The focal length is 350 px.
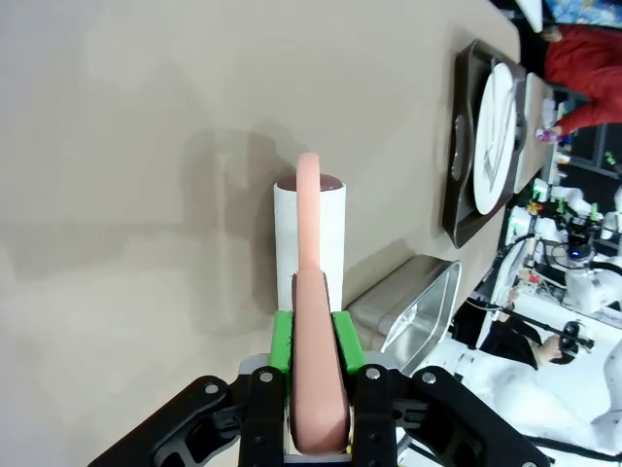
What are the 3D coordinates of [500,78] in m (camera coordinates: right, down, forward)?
(0.303, -0.257, 0.465)

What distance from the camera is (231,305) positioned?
22.5 cm

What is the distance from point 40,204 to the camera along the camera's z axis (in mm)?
122

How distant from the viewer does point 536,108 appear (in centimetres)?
143.1

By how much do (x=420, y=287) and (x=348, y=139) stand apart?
0.164 meters

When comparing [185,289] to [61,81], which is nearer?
[61,81]

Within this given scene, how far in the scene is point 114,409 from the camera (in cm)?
17.3

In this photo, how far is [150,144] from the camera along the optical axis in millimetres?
155

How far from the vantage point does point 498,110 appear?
517 millimetres

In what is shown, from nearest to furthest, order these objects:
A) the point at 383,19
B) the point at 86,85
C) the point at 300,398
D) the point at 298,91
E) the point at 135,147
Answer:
the point at 300,398, the point at 86,85, the point at 135,147, the point at 298,91, the point at 383,19

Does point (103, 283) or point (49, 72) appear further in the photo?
point (103, 283)

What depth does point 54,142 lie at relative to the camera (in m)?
0.119

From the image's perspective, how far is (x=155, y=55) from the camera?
140 millimetres

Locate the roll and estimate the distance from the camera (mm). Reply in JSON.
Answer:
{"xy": [332, 233], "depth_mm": 202}

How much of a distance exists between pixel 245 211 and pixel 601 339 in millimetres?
4300

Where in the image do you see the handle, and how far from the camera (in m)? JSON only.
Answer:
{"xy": [319, 389], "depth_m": 0.104}

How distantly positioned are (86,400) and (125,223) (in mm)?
107

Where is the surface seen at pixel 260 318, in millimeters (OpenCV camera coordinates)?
(-36, 57, 249)

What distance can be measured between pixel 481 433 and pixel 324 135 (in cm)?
21.2
